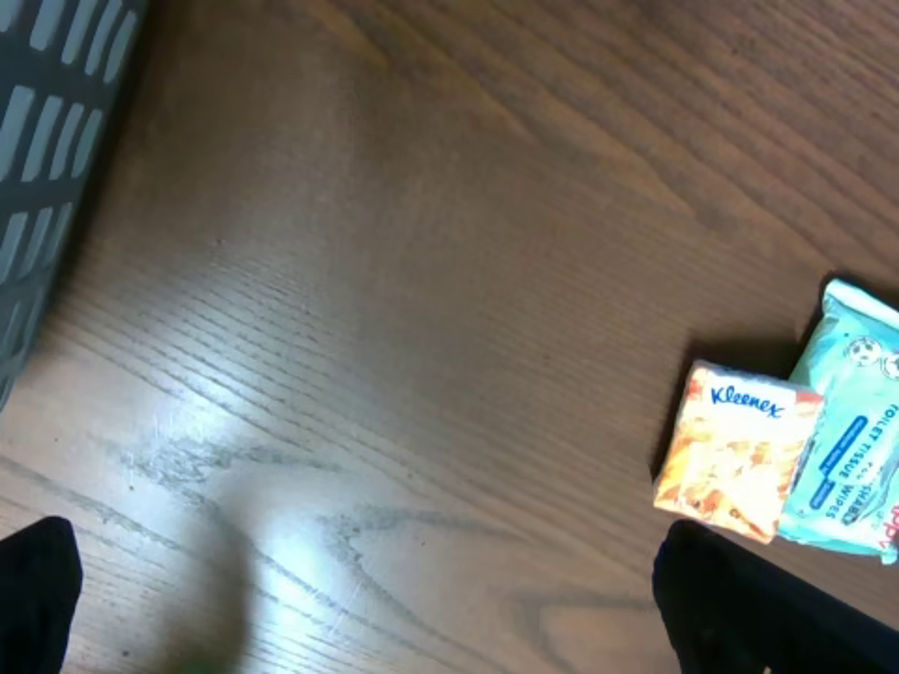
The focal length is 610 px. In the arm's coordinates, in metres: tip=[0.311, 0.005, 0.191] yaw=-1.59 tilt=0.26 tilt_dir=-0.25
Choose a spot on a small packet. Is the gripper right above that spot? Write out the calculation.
Small packet: pixel (748, 414)
Going straight down, the gripper lands at: (335, 324)
Offset right in the image ≈ 0.191 m
Offset up in the image ≈ -0.036 m
Image right, in the arm's axes = (cos(yaw), sin(yaw)) = (cos(-1.59), sin(-1.59)) = (-0.019, -1.000)
Image up, in the arm's axes = (-sin(yaw), cos(yaw)) = (1.000, -0.019)
Move = offset right × image right + offset up × image up = 0.191 × (-0.019, -1.000) + (-0.036) × (1.000, -0.019) = (-0.040, -0.190) m
Goal = tip + move = (0.311, 0.005) + (-0.040, -0.190) = (0.271, -0.185) m
Length of the move = √((-0.040)² + (-0.190)²) = 0.194 m
Lined up (within 0.02 m)? 0.194 ≥ 0.02, so no
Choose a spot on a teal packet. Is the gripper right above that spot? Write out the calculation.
Teal packet: pixel (877, 364)
Going straight down, the gripper lands at: (335, 324)
Offset right in the image ≈ 0.253 m
Offset up in the image ≈ -0.013 m
Image right, in the arm's axes = (cos(yaw), sin(yaw)) = (cos(-1.59), sin(-1.59)) = (-0.019, -1.000)
Image up, in the arm's axes = (-sin(yaw), cos(yaw)) = (1.000, -0.019)
Move = offset right × image right + offset up × image up = 0.253 × (-0.019, -1.000) + (-0.013) × (1.000, -0.019) = (-0.018, -0.253) m
Goal = tip + move = (0.311, 0.005) + (-0.018, -0.253) = (0.293, -0.248) m
Length of the move = √((-0.018)² + (-0.253)²) = 0.254 m
Lined up (within 0.02 m)? 0.254 ≥ 0.02, so no
